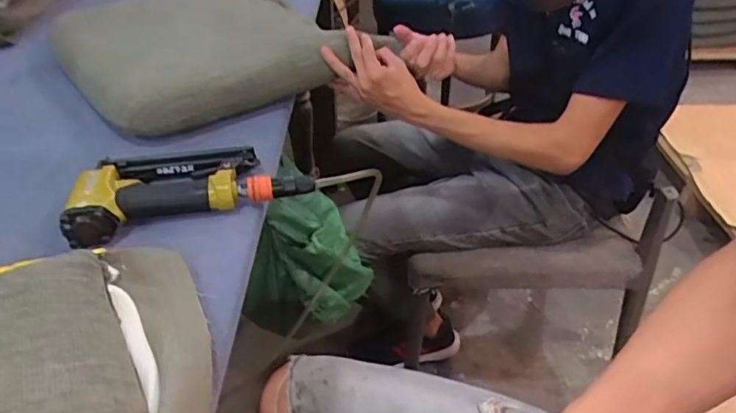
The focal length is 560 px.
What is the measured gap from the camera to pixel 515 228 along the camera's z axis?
3.327 ft

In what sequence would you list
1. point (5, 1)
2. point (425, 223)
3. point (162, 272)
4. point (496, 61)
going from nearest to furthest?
point (162, 272) < point (425, 223) < point (496, 61) < point (5, 1)

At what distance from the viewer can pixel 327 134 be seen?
50.53 inches

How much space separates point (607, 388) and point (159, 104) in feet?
2.156

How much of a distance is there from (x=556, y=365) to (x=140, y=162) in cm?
108.1

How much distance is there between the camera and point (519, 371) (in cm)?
134.6

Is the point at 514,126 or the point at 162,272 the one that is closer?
the point at 162,272

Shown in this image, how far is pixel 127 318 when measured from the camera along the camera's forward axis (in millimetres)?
485

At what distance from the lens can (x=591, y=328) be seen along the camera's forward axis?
142.7cm

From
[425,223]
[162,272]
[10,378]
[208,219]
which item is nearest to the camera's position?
[10,378]

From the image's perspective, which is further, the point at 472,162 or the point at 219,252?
the point at 472,162

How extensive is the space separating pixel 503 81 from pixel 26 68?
94.6 cm

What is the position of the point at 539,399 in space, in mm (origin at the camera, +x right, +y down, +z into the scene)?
(389, 439, 1271)

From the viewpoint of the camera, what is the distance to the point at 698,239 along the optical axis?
1.741 metres

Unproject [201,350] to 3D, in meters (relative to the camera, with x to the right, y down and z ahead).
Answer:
(-0.141, 0.122, 0.472)

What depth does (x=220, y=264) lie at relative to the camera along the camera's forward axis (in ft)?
1.852

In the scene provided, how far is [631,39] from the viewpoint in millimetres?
839

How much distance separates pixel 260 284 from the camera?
3.021ft

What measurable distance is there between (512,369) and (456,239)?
20.38 inches

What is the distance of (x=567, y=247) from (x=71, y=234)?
2.651 feet

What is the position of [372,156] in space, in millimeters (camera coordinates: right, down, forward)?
(12, -128, 1419)

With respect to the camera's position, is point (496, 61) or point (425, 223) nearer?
point (425, 223)

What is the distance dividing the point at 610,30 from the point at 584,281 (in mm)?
443
